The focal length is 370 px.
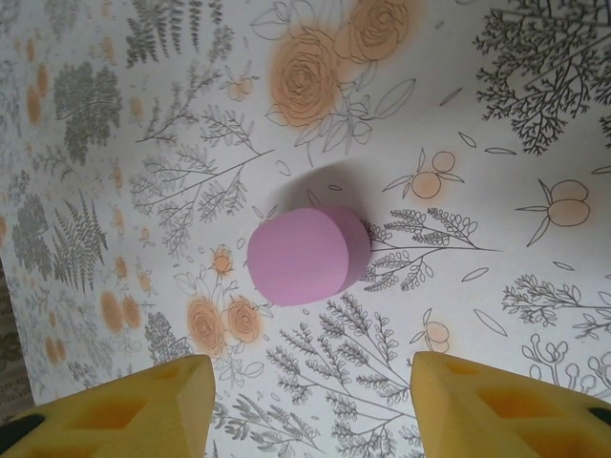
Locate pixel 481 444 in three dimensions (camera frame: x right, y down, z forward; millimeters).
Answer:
(28, 35, 59)

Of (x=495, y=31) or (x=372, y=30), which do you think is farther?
(x=372, y=30)

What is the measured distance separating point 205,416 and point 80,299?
372 mm

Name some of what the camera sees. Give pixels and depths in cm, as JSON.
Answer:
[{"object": "pink case", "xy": [307, 254], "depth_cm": 15.5}]

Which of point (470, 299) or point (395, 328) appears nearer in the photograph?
point (470, 299)

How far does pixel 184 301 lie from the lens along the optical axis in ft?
0.873

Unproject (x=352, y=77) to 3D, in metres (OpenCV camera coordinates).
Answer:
(0.019, -0.064, 0.159)

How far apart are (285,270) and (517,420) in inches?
4.51

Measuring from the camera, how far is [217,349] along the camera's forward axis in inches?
9.85

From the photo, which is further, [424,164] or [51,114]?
[51,114]

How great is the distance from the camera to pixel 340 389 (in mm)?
189

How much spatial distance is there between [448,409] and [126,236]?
0.295m

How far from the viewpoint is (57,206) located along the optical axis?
1.285 ft

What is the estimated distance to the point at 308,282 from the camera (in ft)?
0.519

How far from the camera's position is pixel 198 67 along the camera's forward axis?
220 mm

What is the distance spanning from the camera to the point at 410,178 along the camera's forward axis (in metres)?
0.150

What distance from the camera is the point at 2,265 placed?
0.621 metres

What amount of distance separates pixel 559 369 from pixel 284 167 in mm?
142
